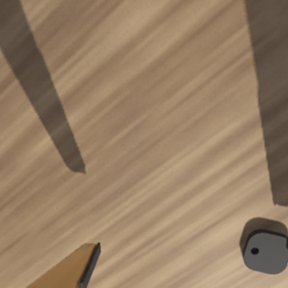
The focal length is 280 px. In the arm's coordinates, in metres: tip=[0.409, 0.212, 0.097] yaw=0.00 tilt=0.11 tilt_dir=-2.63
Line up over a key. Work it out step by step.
Key: at (267, 252)
Where the gripper would land: (193, 229)
Offset right in the image ≈ 0.035 m
Offset up in the image ≈ -0.010 m
Image right, in the arm's axes = (cos(yaw), sin(yaw)) = (cos(0.00), sin(0.00)) = (1.000, 0.000)
Image up, in the arm's axes = (-sin(yaw), cos(yaw)) = (0.000, 1.000)
Move = offset right × image right + offset up × image up = 0.035 × (1.000, 0.000) + (-0.010) × (0.000, 1.000) = (0.035, -0.010) m
New position = tip + move = (0.409, 0.212) + (0.035, -0.010) = (0.444, 0.202) m
Distance to move = √(0.035² + (-0.010)²) = 0.036 m
Lined up before the move (within 0.02 m)? 0.036 ≥ 0.02, so no
